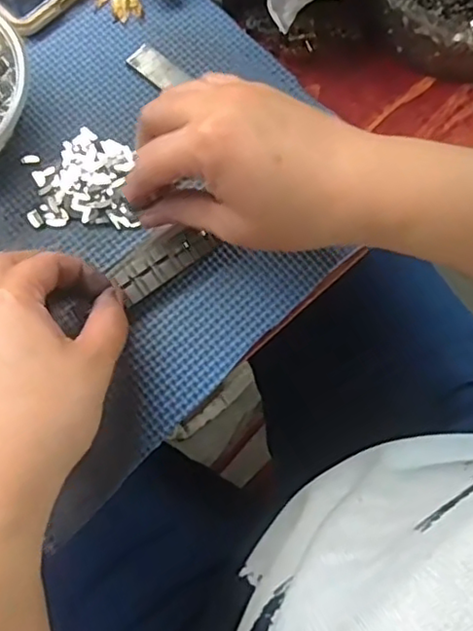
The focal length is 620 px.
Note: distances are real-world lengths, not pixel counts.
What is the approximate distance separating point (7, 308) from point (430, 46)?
290 millimetres

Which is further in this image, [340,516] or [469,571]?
[340,516]

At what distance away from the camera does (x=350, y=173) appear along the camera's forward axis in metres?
0.263

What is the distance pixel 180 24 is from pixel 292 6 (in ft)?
0.234

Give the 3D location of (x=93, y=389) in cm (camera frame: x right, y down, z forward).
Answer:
(-6.2, 3.1, 27.3)

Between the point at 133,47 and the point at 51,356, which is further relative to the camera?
the point at 133,47

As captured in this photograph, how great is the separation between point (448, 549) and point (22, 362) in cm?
17.1

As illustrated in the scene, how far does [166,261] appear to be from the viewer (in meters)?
0.334

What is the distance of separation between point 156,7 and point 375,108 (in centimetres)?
15.4

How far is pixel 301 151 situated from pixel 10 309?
13.8cm

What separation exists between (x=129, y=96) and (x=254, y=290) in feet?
0.461

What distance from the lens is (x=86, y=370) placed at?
0.270m

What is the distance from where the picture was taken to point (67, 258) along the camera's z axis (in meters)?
0.301

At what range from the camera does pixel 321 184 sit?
26.1 centimetres

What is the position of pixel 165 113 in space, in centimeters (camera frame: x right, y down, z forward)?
(-3.3, -9.6, 28.6)

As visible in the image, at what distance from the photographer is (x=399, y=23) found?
37.0cm

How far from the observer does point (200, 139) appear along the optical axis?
10.10 inches

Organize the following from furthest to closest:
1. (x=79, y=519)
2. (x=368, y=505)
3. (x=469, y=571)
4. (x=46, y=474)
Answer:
(x=368, y=505), (x=79, y=519), (x=46, y=474), (x=469, y=571)

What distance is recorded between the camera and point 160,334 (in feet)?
1.110

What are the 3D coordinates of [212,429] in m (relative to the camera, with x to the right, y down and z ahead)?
(-0.042, 0.189, 1.080)

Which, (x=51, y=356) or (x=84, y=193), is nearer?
(x=51, y=356)

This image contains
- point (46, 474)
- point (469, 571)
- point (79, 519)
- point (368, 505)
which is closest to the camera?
point (469, 571)

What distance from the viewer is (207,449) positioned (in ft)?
3.520
